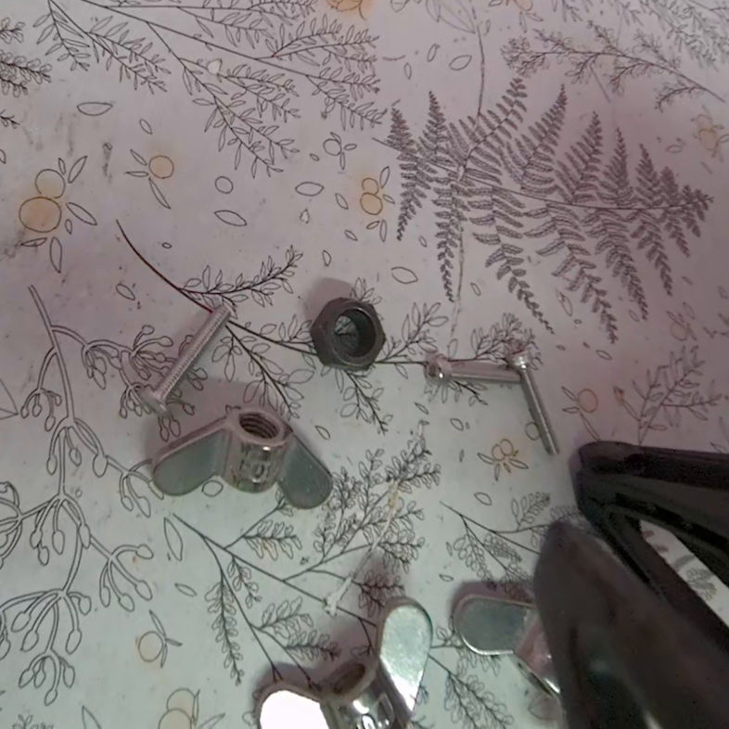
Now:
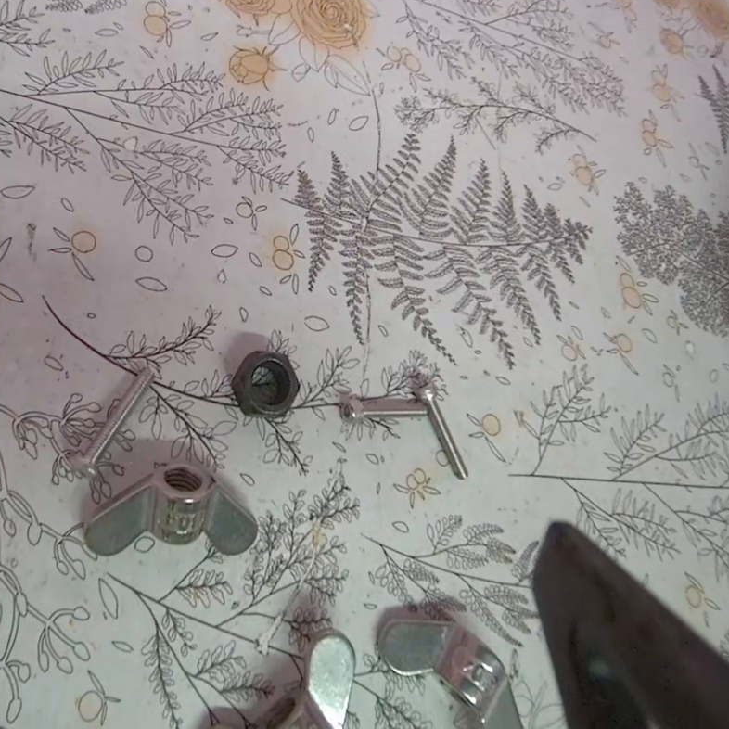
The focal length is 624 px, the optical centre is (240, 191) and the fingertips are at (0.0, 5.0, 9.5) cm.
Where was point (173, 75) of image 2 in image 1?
out of view
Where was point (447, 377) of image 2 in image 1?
[543, 346]
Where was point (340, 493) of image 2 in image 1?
[421, 457]
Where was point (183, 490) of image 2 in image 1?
[258, 436]
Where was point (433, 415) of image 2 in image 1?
[525, 384]
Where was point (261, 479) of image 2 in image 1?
[337, 433]
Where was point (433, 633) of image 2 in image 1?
[514, 613]
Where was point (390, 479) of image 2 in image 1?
[475, 448]
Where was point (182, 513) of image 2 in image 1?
[257, 460]
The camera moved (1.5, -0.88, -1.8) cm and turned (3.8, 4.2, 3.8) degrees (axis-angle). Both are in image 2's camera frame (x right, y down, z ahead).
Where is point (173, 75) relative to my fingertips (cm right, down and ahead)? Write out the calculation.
Same point in image 1: out of view, so can't triangulate
Depth by eye ≈ 26.6 cm
Right of the camera ≈ -2.8 cm
Down from the camera ≈ -4.6 cm
Offset = (right, down, depth) − fingertips = (-2.8, -4.6, 26.6) − (0.0, 5.0, 9.5) = (-2.8, -9.6, 17.1) cm
Between the fingers? no
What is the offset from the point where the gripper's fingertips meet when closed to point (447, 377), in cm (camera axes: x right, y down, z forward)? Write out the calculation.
Same point in image 1: (543, 346)
Lens distortion: small
Corrected for the turn = (543, 346) rotated by (-3.8, -4.2, -3.8) degrees = (504, 366)
Parallax in x = 504 − 447 = 57 px
Pixels from centre = 504 − 240 = 264 px
Depth = (focal length × move right − pixels from centre × move ahead) ÷ parallax = (624 × 1.5 − 264 × (-1.8)) ÷ 57 = (936 − (-475.2)) ÷ 57 = 1411.2 ÷ 57 = 24.8 cm
Right of the camera ≈ 8.2 cm
Down from the camera ≈ 6.9 cm
Offset = (right, down, depth) − fingertips = (8.2, 6.9, 24.8) − (0.0, 5.0, 9.5) = (8.2, 1.9, 15.3) cm
Between the fingers? no
